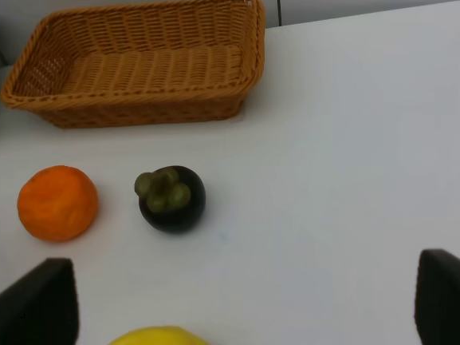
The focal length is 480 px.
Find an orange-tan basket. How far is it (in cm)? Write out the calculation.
Position in the image: (135, 101)
Edge pixels: (6, 77), (264, 53)
Apparent size = √((264 - 6)² + (77 - 53)²) = 259 px
Actual size ≈ 29.3 cm
Distance from the camera = focal length · actual size / apparent size = 480 · 29.3 / 259 = 54.3 cm
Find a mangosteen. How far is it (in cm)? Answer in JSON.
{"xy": [171, 197], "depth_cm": 42.1}
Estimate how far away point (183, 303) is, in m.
0.407
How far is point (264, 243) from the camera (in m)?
0.436
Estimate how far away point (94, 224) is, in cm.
47.7
